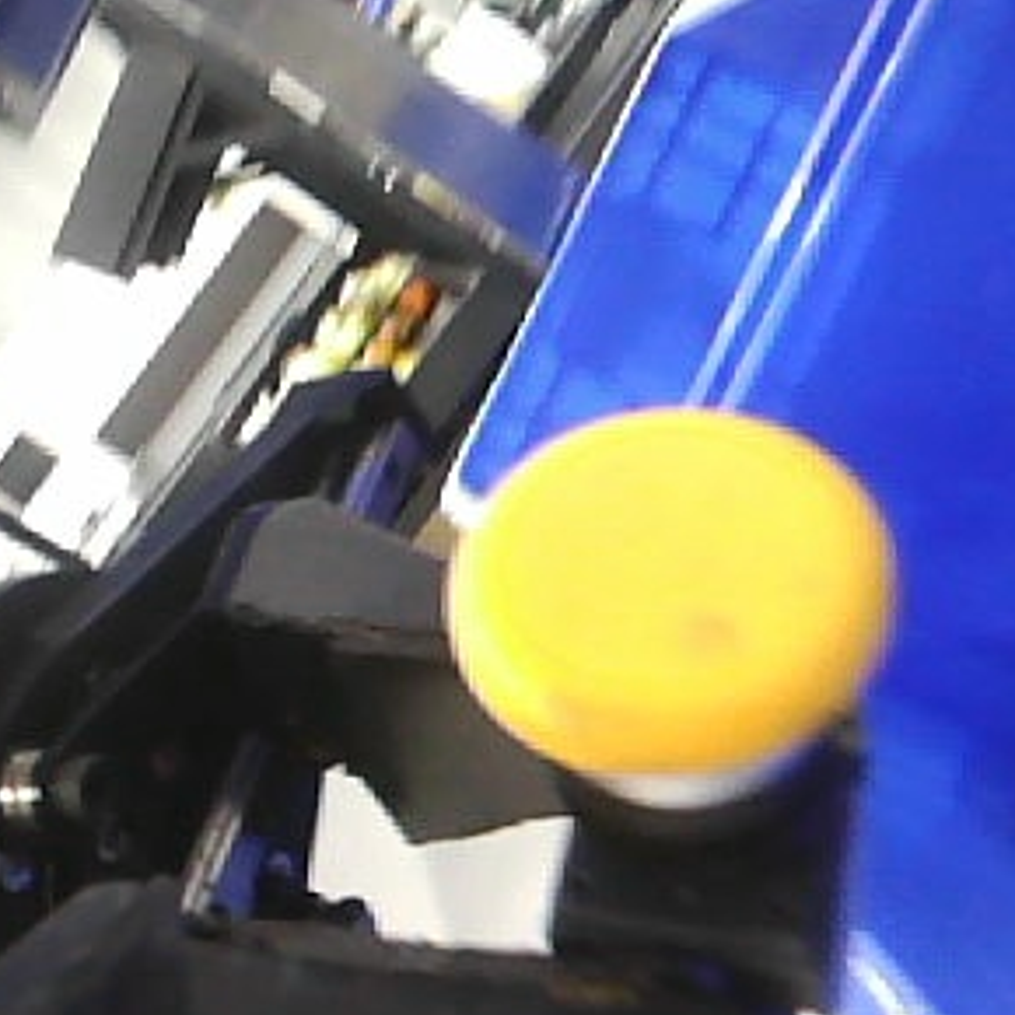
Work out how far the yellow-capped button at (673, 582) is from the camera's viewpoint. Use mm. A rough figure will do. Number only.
147
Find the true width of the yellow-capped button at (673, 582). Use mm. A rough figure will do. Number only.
38
